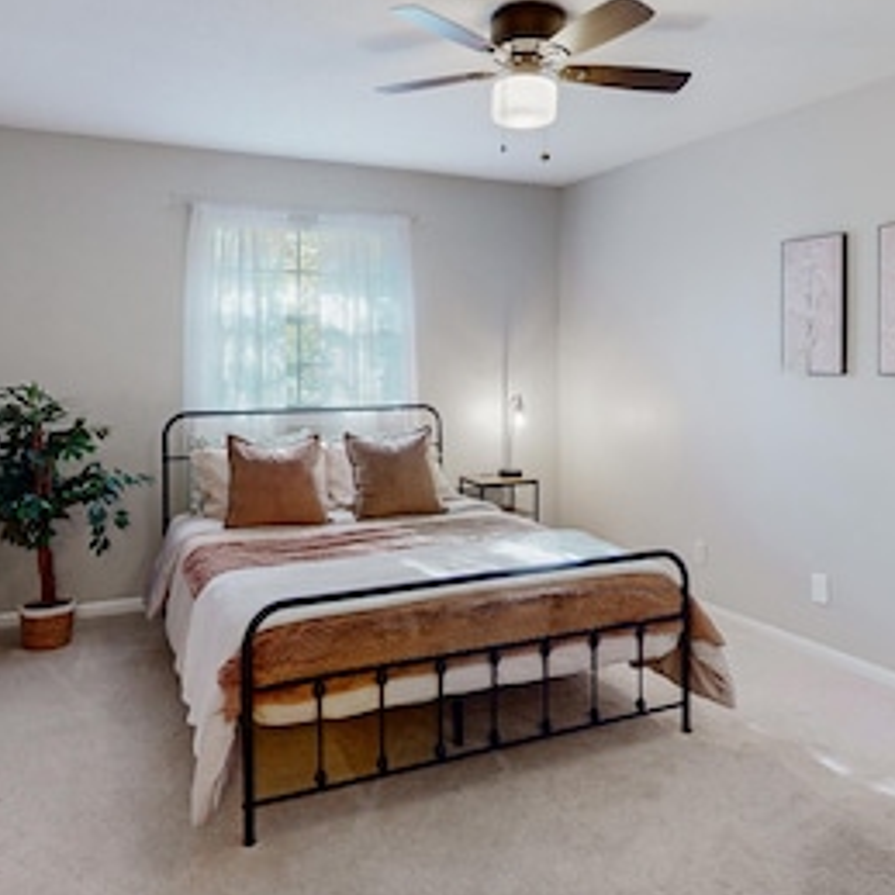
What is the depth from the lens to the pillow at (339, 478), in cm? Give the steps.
Edge pixels: (335, 439), (342, 509)
Physical size across the line of sight: about 37.1 cm
Apparent size = sqrt((342 - 335)^2 + (509 - 439)^2) = 70 px
Focal length: about 910 px
Depth = focal length * physical size / apparent size = 910 * 37.1 / 70 = 482.3 cm
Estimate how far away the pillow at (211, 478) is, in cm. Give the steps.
Edge pixels: (209, 445), (209, 518)
Physical size across the line of sight: about 36.9 cm
Apparent size = 518 - 445 = 73 px
Depth = focal length * physical size / apparent size = 910 * 36.9 / 73 = 460.0 cm
